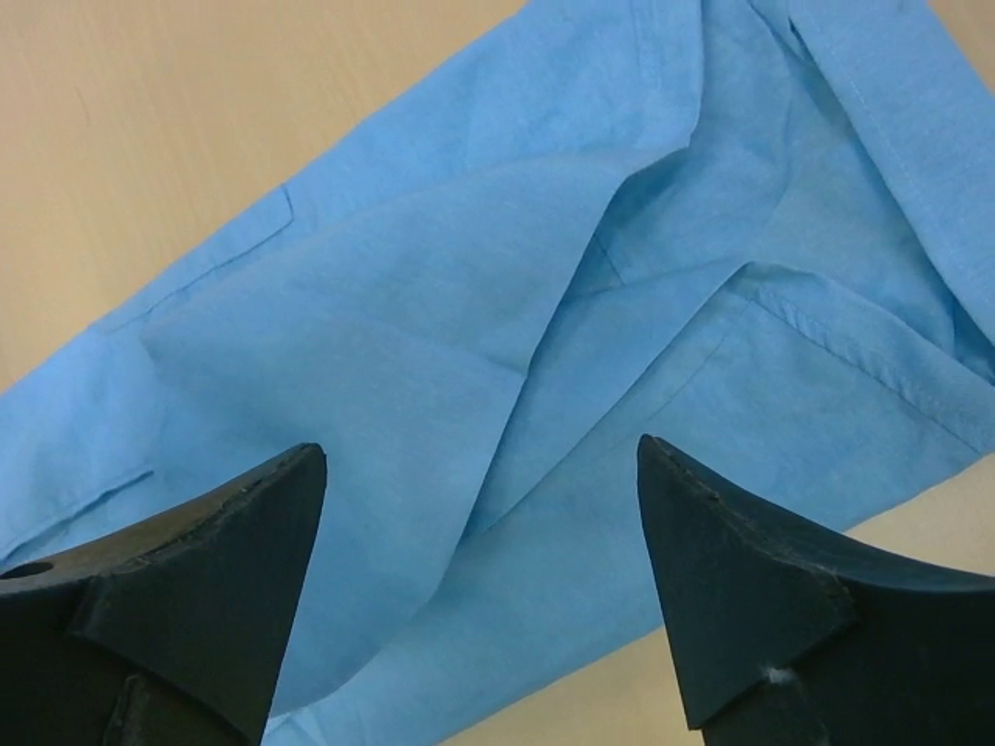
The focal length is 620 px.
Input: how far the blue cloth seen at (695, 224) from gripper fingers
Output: About 5.4 inches
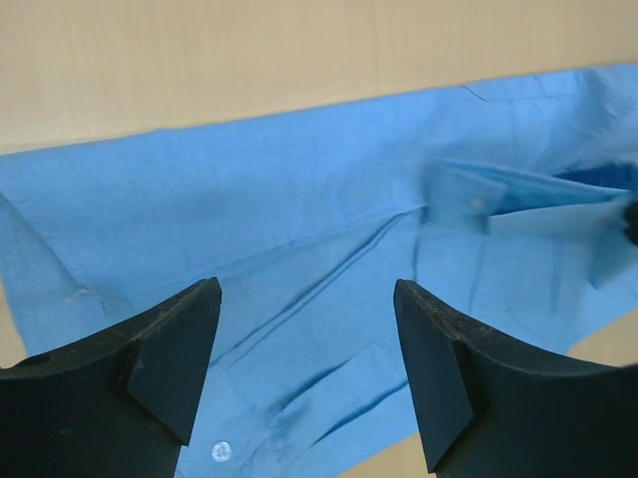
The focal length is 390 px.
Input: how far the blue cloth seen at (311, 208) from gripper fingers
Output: About 4.5 inches
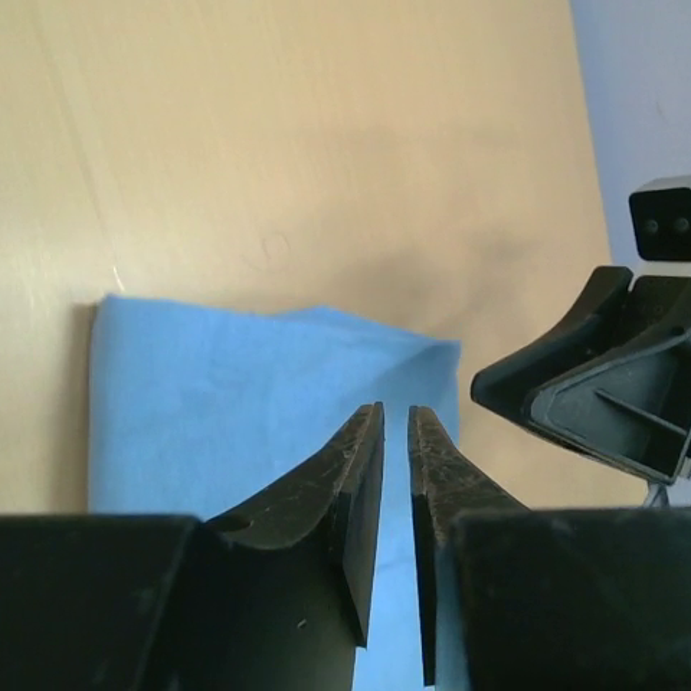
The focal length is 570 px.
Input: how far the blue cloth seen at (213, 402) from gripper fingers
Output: About 4.6 inches
